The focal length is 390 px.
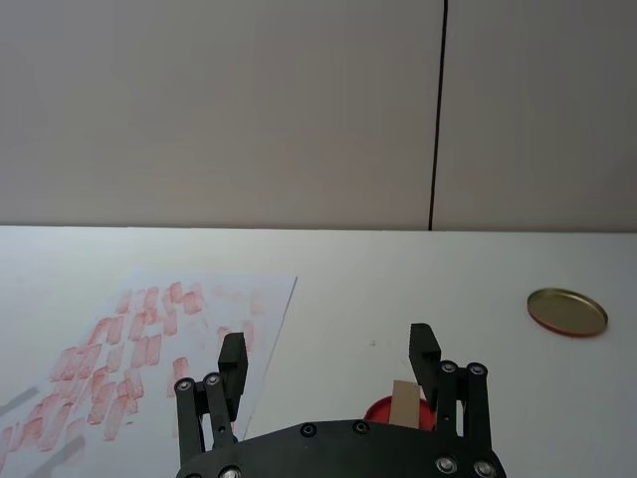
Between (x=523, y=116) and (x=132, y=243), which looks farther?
(x=132, y=243)

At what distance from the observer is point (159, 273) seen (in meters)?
0.467

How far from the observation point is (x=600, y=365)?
1.051 ft

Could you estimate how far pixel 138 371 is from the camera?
34.7 centimetres

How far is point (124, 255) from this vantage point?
0.505 meters

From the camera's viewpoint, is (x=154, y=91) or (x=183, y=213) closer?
(x=154, y=91)

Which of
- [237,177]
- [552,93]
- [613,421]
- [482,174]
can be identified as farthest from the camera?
[237,177]

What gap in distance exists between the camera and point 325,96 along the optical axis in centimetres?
44.6

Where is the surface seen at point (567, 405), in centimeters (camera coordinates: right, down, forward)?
(18.9, 12.6, 29.4)

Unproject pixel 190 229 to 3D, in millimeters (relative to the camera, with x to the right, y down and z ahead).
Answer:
(-181, -14, 555)

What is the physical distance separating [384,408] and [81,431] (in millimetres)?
236

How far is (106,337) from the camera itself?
38.5 centimetres

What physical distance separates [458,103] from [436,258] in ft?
0.571

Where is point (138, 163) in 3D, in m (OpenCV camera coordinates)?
(-0.243, -0.102, 0.528)

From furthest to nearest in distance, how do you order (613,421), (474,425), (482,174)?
(482,174) → (613,421) → (474,425)

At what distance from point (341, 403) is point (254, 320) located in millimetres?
126

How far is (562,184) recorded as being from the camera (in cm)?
45.2

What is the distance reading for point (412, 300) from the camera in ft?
1.313

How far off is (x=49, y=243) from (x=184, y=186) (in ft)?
0.686

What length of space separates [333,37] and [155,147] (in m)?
0.267

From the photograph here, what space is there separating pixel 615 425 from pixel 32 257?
646mm

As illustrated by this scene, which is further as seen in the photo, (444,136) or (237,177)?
(237,177)

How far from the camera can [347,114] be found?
45.2cm
